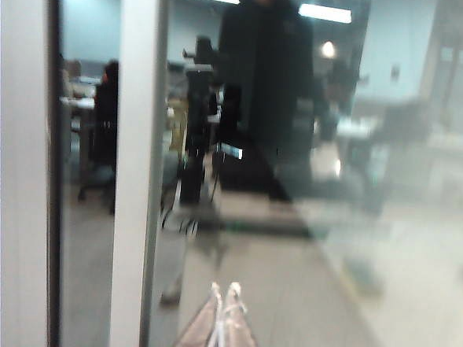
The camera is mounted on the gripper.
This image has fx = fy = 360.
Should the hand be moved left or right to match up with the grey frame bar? left
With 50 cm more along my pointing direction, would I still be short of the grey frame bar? no
